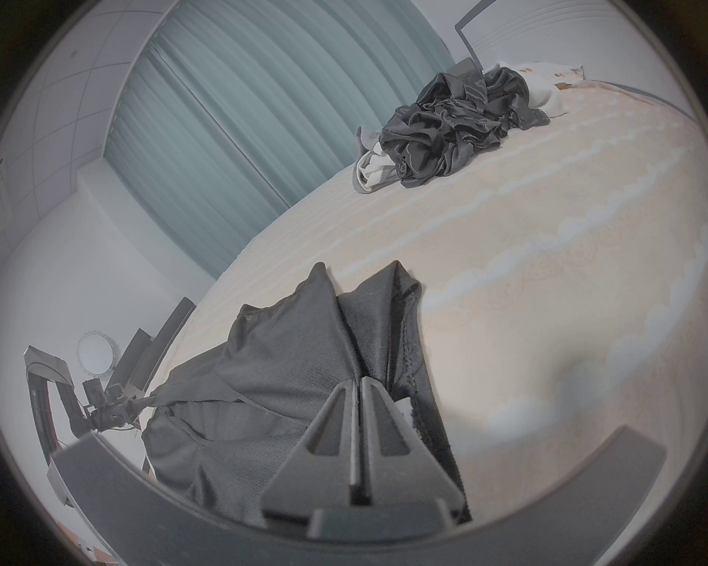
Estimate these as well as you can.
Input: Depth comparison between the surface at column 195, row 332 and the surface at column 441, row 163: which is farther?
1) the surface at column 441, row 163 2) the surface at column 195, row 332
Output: 2) the surface at column 195, row 332
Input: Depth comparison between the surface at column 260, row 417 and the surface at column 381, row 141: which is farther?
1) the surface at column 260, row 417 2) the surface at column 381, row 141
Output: 2) the surface at column 381, row 141
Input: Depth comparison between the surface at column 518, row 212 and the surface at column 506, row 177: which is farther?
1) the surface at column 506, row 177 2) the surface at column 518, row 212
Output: 1) the surface at column 506, row 177
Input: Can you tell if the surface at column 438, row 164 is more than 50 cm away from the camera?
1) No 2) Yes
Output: 1) No
